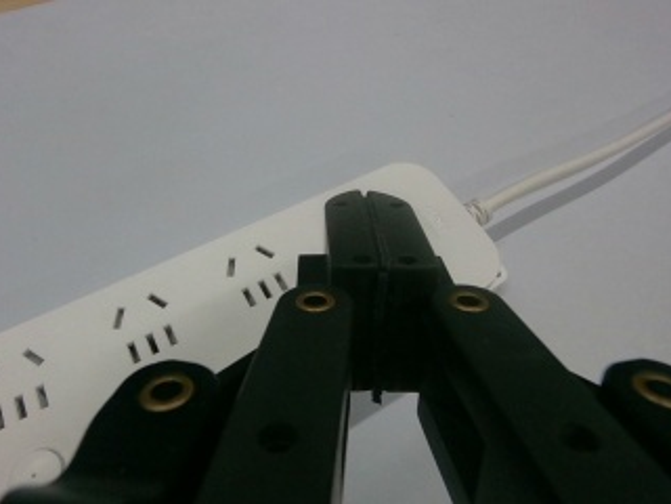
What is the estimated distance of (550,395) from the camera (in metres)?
0.06

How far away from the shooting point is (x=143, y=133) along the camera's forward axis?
24.1 cm

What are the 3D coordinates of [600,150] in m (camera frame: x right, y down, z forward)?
(0.137, -0.053, 0.235)

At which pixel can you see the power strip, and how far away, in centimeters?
[147,324], 15.3 centimeters

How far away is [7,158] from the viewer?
0.748 feet

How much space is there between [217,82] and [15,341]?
0.582 ft

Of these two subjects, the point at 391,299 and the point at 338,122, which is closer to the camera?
the point at 391,299

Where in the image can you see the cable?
[621, 143]

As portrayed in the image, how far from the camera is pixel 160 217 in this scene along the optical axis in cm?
21.5

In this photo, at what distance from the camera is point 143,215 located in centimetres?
21.5

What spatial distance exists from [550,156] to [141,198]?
215 millimetres

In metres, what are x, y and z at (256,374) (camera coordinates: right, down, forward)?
(-0.011, 0.017, 0.062)

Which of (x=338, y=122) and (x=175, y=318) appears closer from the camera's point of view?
(x=175, y=318)

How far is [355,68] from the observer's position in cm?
27.7

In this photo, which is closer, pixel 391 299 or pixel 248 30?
pixel 391 299

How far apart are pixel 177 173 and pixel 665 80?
0.30 meters

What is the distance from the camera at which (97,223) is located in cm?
21.1

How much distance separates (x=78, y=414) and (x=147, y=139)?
151 millimetres

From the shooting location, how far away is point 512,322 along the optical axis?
0.241 feet
